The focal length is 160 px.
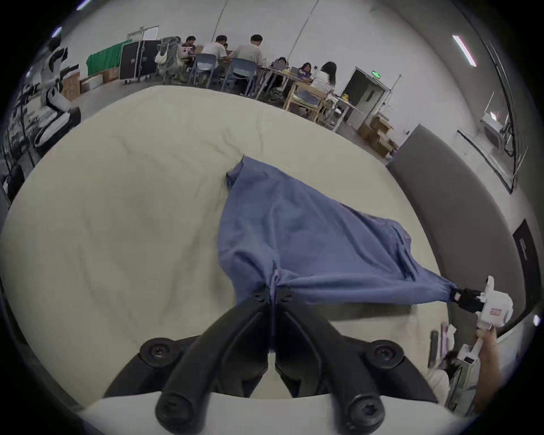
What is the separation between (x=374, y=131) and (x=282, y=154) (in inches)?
223.49

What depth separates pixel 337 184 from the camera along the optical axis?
53.5cm

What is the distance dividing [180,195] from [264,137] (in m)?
0.40

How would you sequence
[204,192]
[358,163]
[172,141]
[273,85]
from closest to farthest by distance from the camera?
[204,192] < [172,141] < [358,163] < [273,85]

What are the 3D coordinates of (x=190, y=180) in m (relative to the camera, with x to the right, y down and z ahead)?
(-0.179, -0.082, 0.318)

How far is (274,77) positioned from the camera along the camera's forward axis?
266.1cm

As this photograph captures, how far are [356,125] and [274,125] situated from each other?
21.342 feet

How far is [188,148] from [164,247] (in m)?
0.29

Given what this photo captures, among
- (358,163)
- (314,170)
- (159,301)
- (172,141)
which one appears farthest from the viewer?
(358,163)

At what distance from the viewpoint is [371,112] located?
14.711 ft

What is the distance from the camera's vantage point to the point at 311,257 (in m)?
0.28

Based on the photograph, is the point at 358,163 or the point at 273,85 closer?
the point at 358,163

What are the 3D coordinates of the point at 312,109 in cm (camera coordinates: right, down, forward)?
(66.9, -180.9, 222.0)

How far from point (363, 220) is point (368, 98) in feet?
23.18

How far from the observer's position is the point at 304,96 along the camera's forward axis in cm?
205.1

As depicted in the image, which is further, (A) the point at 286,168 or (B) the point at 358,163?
(B) the point at 358,163

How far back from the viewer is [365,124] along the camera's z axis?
4.50 m

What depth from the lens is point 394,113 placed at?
417.5cm

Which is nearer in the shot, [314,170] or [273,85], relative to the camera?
[314,170]

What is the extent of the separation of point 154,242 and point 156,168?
0.638 ft

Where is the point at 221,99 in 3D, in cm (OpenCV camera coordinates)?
(-29.0, -68.0, 72.6)

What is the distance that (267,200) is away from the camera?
327 millimetres

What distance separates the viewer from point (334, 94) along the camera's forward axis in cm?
251.5
